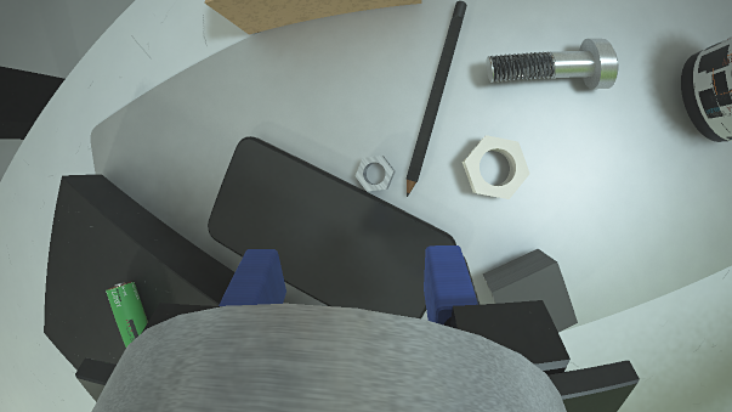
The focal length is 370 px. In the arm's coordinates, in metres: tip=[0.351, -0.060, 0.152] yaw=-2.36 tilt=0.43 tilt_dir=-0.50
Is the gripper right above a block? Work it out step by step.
Block: at (533, 284)
Where the gripper would land: (393, 224)
Gap right in the image ≈ 0.074 m
Gap up in the image ≈ -0.027 m
Image right, in the arm's axes = (cos(yaw), sin(yaw)) = (cos(-2.36), sin(-2.36)) = (-0.710, -0.704)
Image up, in the arm's axes = (-sin(yaw), cos(yaw)) = (0.704, -0.710)
Move = gap right × image right + gap up × image up = 0.074 × (-0.710, -0.704) + (-0.027) × (0.704, -0.710) = (-0.072, -0.033) m
New position = tip + move = (0.351, -0.060) + (-0.072, -0.033) = (0.279, -0.093) m
Distance to move = √((-0.072)² + (-0.033)²) = 0.079 m
Lined up (within 0.02 m)? 0.079 ≥ 0.02, so no
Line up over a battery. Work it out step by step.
Battery: at (128, 310)
Where the gripper would land: (393, 224)
Gap right in the image ≈ -0.158 m
Gap up in the image ≈ -0.045 m
Image right, in the arm's axes = (cos(yaw), sin(yaw)) = (cos(-2.36), sin(-2.36)) = (-0.710, -0.704)
Image up, in the arm's axes = (-sin(yaw), cos(yaw)) = (0.704, -0.710)
Move = gap right × image right + gap up × image up = -0.158 × (-0.710, -0.704) + (-0.045) × (0.704, -0.710) = (0.081, 0.143) m
New position = tip + move = (0.351, -0.060) + (0.081, 0.143) = (0.432, 0.083) m
Distance to move = √(0.081² + 0.143²) = 0.164 m
Lined up to begin with (within 0.02 m)? 0.164 ≥ 0.02, so no
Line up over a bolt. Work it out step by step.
Bolt: at (560, 65)
Where the gripper would land: (393, 224)
Gap right in the image ≈ 0.096 m
Gap up in the image ≈ 0.089 m
Image right, in the arm's axes = (cos(yaw), sin(yaw)) = (cos(-2.36), sin(-2.36)) = (-0.710, -0.704)
Image up, in the arm's axes = (-sin(yaw), cos(yaw)) = (0.704, -0.710)
Move = gap right × image right + gap up × image up = 0.096 × (-0.710, -0.704) + 0.089 × (0.704, -0.710) = (-0.006, -0.131) m
New position = tip + move = (0.351, -0.060) + (-0.006, -0.131) = (0.345, -0.191) m
Distance to move = √((-0.006)² + (-0.131)²) = 0.131 m
Lined up to begin with (within 0.02 m)? 0.131 ≥ 0.02, so no
